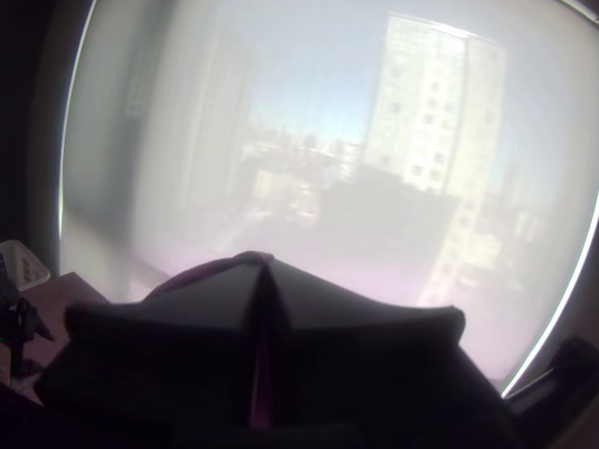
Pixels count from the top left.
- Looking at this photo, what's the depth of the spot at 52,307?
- 60.0 cm
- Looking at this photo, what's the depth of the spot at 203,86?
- 66.2 cm
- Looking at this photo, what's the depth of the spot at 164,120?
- 71.5 cm
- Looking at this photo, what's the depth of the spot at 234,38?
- 61.2 cm
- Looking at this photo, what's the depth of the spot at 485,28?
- 44.9 cm
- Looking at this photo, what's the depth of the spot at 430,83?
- 52.6 cm
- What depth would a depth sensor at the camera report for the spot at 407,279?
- 63.2 cm
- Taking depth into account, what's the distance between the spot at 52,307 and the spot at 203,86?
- 81.0 cm
